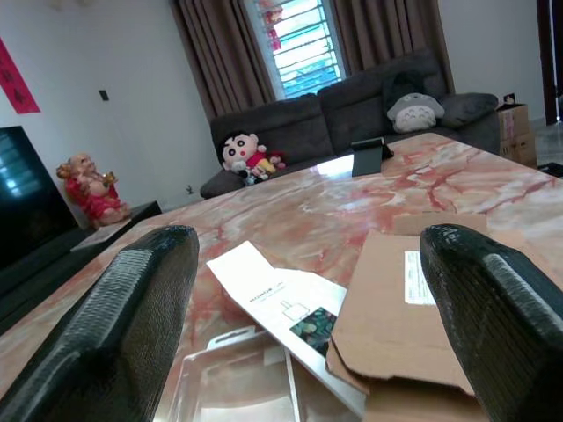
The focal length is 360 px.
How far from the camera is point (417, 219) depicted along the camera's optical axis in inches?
16.56

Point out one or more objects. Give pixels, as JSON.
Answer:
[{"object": "clear plastic tray", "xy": [230, 396]}]

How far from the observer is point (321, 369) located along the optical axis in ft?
0.794

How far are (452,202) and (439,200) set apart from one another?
0.081 ft

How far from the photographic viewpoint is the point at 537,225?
14.86 inches

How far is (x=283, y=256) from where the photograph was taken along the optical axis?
50.8 cm

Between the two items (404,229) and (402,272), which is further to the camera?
(404,229)

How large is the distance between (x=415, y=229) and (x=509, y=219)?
10.6cm

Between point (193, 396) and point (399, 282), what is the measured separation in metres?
0.198

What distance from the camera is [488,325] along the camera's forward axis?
68mm

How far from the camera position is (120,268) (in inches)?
2.69

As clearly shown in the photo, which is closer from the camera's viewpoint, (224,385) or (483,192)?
(224,385)

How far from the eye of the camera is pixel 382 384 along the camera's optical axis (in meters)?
0.202

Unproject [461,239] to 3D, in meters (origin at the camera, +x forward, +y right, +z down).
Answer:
(0.082, 0.041, 0.007)

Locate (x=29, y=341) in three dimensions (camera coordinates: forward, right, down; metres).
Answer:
(0.526, -0.377, 0.192)

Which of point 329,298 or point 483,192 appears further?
point 483,192

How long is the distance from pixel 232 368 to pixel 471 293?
0.285m

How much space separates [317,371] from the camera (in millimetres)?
242
